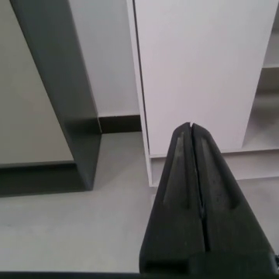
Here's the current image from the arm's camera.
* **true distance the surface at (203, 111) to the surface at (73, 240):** 16.8 inches
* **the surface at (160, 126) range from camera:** 21.6 inches
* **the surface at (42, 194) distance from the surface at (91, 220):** 6.7 inches
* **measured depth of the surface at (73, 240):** 24.4 inches
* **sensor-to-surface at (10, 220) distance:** 26.7 inches
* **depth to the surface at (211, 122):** 21.3 inches
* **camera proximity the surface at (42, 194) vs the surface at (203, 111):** the surface at (203, 111)
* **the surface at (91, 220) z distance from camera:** 25.7 inches
